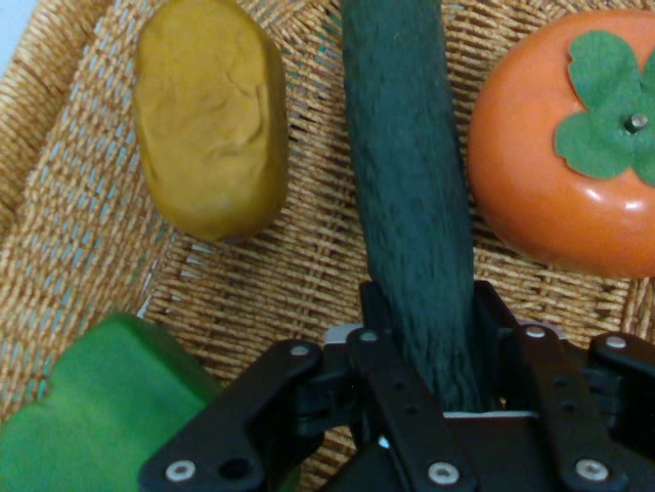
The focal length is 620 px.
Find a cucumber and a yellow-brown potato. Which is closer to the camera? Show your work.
Cucumber: pixel (404, 154), depth ≈ 18.3 cm
Yellow-brown potato: pixel (216, 123), depth ≈ 20.4 cm
Depths: 18.3 < 20.4
Closer: cucumber
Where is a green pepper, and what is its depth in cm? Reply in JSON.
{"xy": [93, 411], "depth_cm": 17.6}
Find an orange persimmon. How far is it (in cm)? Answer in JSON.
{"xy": [563, 174], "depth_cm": 17.6}
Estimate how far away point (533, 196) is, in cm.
18.1
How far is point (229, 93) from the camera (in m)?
0.207
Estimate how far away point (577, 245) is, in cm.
18.2
